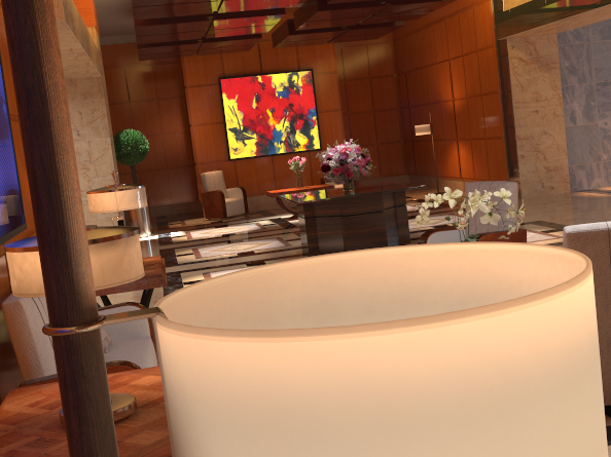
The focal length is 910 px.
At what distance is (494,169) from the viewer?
53.8ft

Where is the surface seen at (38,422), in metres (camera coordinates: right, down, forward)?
(-0.97, 0.71, 3.37)

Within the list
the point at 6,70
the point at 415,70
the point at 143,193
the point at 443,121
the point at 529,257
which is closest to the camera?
the point at 529,257

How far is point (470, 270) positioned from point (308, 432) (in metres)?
0.30

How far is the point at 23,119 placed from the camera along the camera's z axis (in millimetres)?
559

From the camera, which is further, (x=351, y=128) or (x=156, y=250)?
(x=351, y=128)

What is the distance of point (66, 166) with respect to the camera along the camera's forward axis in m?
0.56

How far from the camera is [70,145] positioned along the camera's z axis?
0.57 meters

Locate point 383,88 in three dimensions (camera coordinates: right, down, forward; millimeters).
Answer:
(1876, -3373, 21896)

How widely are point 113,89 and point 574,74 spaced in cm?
1045

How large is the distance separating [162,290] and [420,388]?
386 inches

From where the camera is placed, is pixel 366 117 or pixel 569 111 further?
pixel 366 117

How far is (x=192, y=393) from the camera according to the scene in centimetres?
55

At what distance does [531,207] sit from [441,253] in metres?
13.6

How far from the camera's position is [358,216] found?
10972 mm

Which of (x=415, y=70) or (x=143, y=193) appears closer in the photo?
(x=143, y=193)

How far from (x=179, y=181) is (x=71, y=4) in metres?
12.1

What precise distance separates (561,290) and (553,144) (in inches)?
612

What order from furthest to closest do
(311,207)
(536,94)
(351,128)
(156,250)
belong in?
(351,128) > (536,94) > (156,250) > (311,207)

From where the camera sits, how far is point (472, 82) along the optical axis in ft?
55.5

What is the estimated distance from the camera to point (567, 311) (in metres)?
0.53

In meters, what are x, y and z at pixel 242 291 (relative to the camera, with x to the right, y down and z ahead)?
(-0.05, 0.05, 0.75)

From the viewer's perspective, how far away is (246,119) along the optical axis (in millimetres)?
19184
